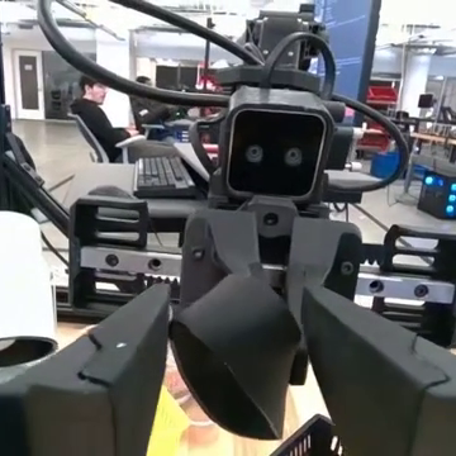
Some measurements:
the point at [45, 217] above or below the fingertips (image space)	Above.
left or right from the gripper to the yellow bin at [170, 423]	Left.
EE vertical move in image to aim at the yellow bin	Down.
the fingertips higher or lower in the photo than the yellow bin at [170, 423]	Higher.
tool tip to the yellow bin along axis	178 mm.
